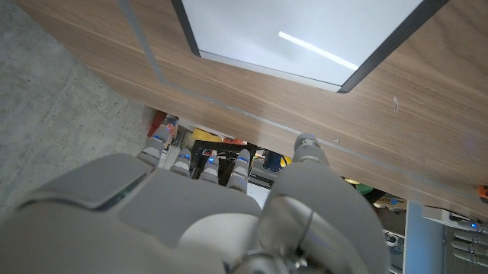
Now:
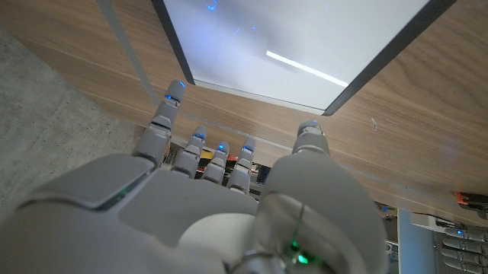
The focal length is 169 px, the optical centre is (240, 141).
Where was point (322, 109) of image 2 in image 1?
[338, 85]
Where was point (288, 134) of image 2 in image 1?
[298, 115]
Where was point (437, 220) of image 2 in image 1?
[451, 214]
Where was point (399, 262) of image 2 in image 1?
[405, 254]
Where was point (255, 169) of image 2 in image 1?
[262, 154]
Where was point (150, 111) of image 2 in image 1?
[157, 89]
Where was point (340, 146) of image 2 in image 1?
[354, 130]
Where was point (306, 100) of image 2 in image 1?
[321, 73]
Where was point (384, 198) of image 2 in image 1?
[396, 189]
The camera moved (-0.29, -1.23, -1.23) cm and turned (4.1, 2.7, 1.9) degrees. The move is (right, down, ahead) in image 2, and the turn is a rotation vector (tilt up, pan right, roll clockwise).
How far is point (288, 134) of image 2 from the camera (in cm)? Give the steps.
In image 1: (298, 115)
Lens distortion: small
Without the rotation = (298, 115) rotated by (-4.1, -2.7, -1.9) degrees = (288, 126)
Shift in y = 126 - 134 = -8 px, too small to triangulate
Estimated depth ≈ 35.4 cm
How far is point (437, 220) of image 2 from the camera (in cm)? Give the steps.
In image 1: (451, 214)
Lens distortion: small, but non-square pixels can throw off triangulation
Estimated depth ≈ 69.6 cm
